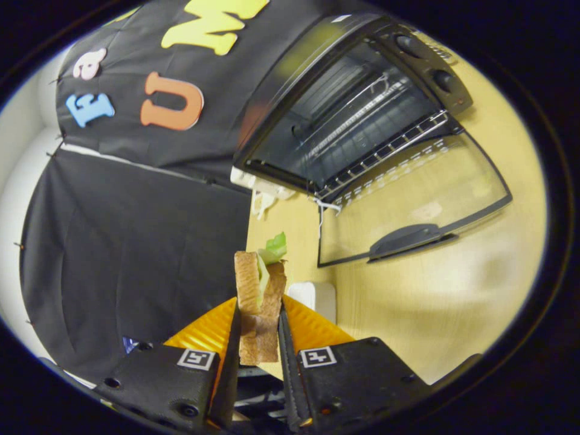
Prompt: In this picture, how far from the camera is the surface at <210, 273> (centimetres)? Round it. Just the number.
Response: 84

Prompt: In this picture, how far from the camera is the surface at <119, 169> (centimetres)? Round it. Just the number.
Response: 68

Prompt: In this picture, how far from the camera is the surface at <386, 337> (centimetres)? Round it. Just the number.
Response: 19

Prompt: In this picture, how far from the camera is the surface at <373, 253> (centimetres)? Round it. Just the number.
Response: 27

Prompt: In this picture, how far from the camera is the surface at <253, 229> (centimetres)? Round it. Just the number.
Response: 66

